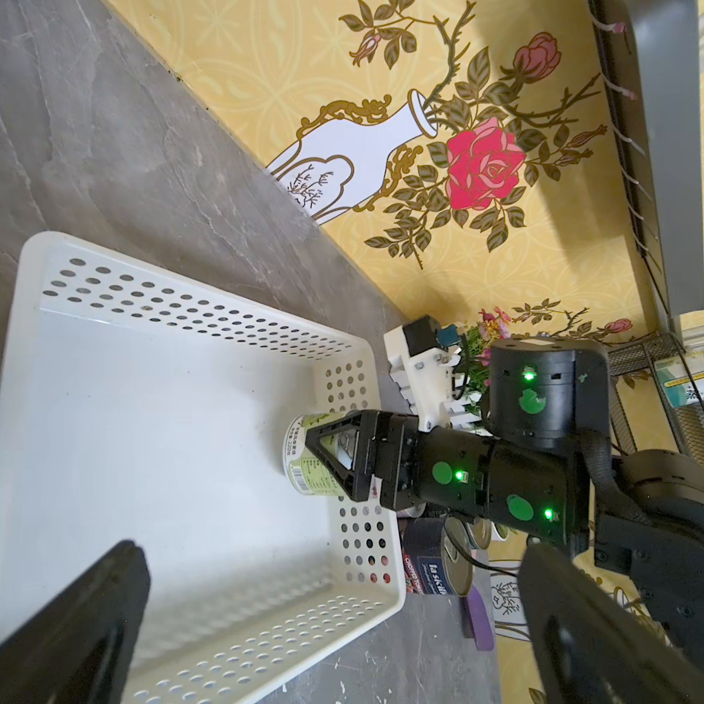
Input: Figure out the distance from the fingertips to the white perforated basket at pixel (157, 385). Give it in cm. Leave out the unit.
Output: 27.4
